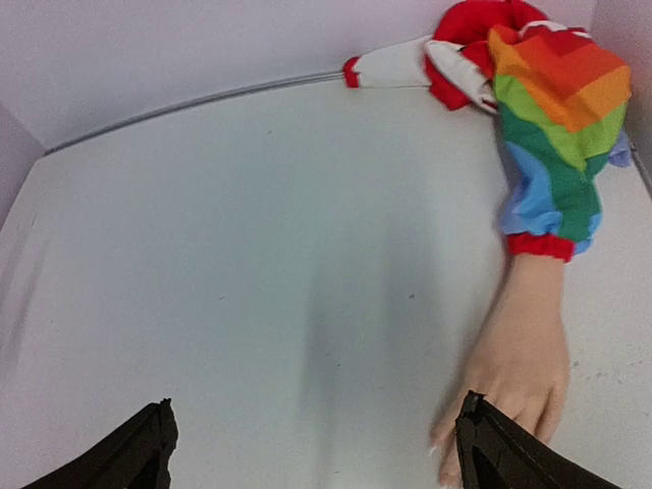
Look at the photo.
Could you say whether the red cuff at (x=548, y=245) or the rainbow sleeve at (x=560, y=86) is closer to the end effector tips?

red cuff

